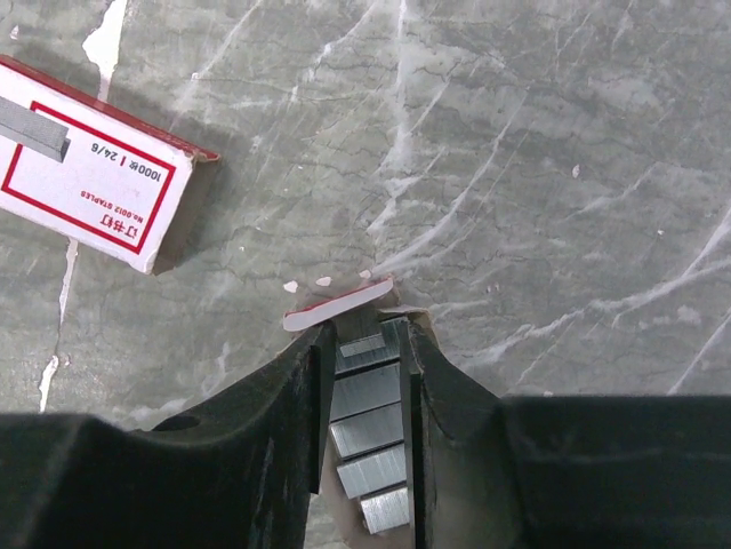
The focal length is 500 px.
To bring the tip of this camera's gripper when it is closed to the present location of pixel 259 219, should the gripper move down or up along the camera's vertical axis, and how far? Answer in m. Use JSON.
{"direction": "up", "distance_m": 0.035}

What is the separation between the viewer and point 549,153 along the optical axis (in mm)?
154

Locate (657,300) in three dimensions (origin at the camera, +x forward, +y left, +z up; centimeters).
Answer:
(16.0, -9.7, -0.9)

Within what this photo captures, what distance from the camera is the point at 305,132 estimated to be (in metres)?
0.15

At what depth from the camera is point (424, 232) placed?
0.16 metres

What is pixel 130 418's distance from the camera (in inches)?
6.57

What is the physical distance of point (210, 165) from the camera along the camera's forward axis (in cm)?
14.9

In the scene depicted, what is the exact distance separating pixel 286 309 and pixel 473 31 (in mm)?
104

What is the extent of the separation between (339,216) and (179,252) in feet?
0.17

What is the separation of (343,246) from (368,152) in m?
0.03

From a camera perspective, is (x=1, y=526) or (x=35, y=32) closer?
(x=1, y=526)

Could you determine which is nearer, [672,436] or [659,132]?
[672,436]

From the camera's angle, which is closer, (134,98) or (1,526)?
(1,526)

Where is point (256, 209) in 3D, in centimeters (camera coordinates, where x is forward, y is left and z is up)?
(15.7, 3.4, 2.0)

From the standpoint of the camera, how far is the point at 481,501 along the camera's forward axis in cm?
4.2

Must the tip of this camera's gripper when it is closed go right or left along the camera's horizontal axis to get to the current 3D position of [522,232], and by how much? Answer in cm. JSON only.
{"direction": "right", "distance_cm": 5.0}

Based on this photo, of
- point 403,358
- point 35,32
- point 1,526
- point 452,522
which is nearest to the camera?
point 1,526

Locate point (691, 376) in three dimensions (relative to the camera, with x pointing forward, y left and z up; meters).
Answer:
(0.164, -0.111, -0.035)

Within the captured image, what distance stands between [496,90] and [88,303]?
0.477 ft

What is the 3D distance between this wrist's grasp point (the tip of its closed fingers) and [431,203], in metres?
0.05

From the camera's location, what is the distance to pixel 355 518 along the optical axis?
0.17 meters

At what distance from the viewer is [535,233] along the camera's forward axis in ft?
0.52

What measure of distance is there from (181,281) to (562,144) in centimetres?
12.9

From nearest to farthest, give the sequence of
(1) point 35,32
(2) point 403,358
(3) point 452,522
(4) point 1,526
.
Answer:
(4) point 1,526
(3) point 452,522
(2) point 403,358
(1) point 35,32

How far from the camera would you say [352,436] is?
16.2cm

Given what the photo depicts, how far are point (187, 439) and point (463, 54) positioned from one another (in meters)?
0.13

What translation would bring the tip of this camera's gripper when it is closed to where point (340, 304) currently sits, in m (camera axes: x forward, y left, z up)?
(0.007, 0.008, 0.008)
